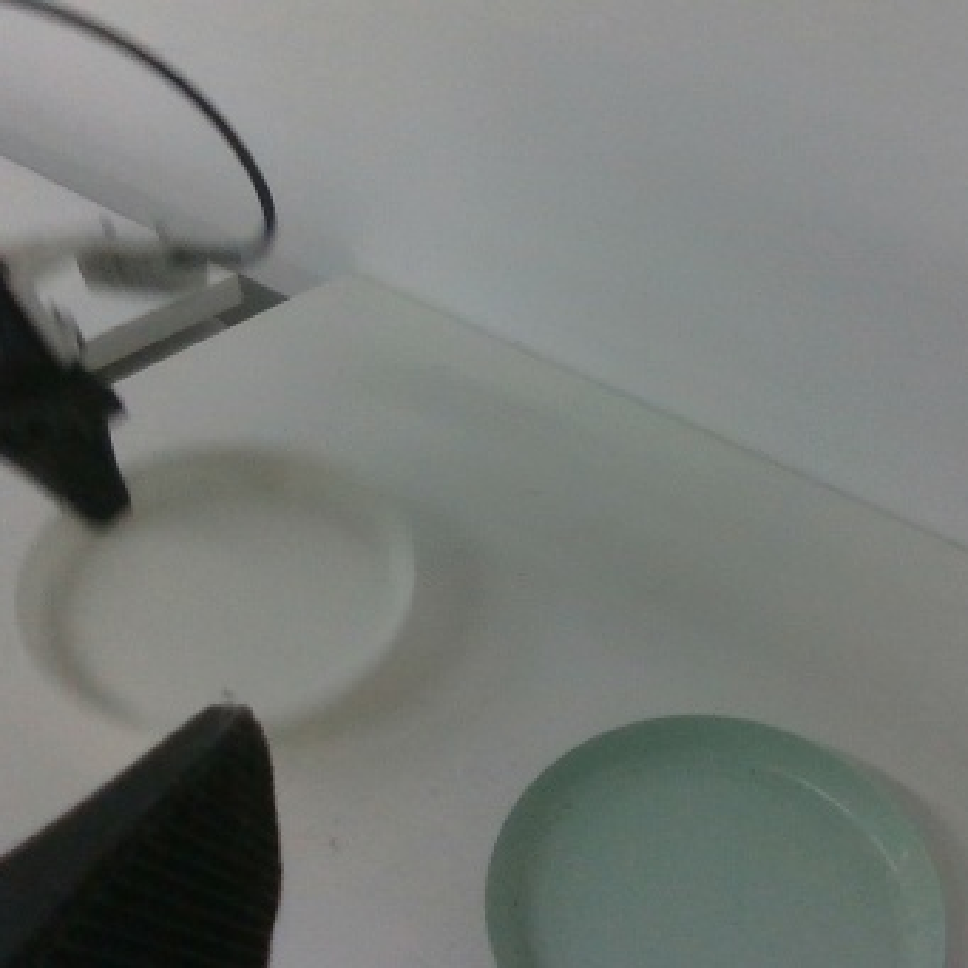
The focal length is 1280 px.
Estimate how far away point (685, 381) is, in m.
0.819
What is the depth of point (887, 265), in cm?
68.5
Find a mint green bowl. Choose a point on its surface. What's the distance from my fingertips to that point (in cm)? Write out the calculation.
Where the fingertips would meet: at (662, 815), depth ~ 11.9 cm
Mint green bowl: at (705, 847), depth ~ 56.3 cm
Ahead = object depth - fingertip depth = 56.3 - 11.9 = 44.4 cm
Right of the fingertips ~ 4.6 cm
Down from the fingertips ~ 13.4 cm
Distance = sqrt(ahead**2 + right**2 + down**2) = sqrt(44.4**2 + 4.6**2 + 13.4**2) = 46.6 cm
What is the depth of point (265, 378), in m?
0.859
